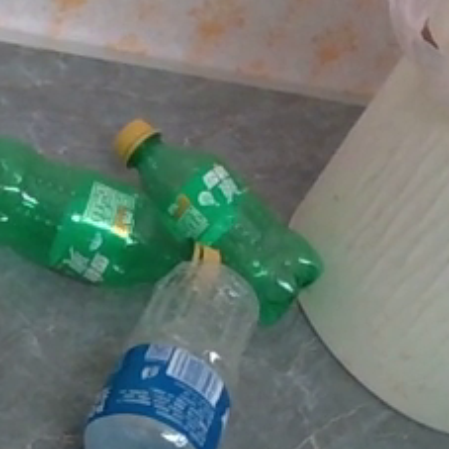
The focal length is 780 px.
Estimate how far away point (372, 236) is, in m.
0.48
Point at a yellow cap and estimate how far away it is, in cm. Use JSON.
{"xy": [137, 131], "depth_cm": 52.7}
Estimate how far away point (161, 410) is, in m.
0.35
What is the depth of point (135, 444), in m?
0.35
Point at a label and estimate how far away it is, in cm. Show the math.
Pixel: (159, 382)
Edge pixels: (111, 375), (225, 424)
Apparent size = sqrt((225 - 111)^2 + (424 - 375)^2) = 124 px
Physical size ≈ 6.0 cm
Depth = focal length * physical size / apparent size = 780 * 6.0 / 124 = 37.7 cm
